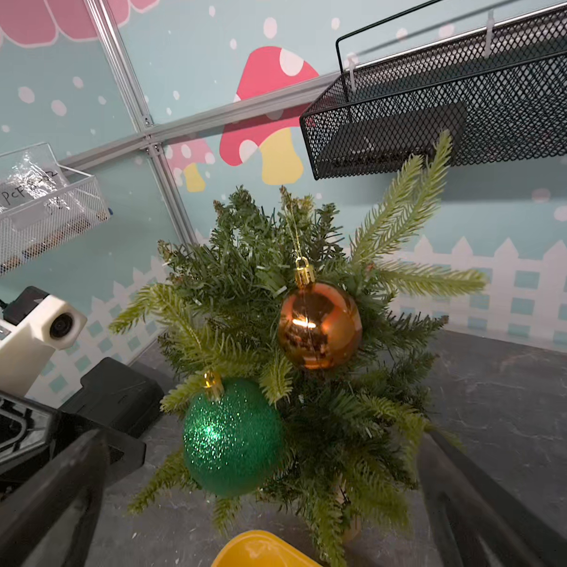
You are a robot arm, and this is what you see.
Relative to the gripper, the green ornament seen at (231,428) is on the left.
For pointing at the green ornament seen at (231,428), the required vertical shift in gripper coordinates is down.
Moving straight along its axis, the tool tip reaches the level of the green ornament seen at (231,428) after 53 mm.
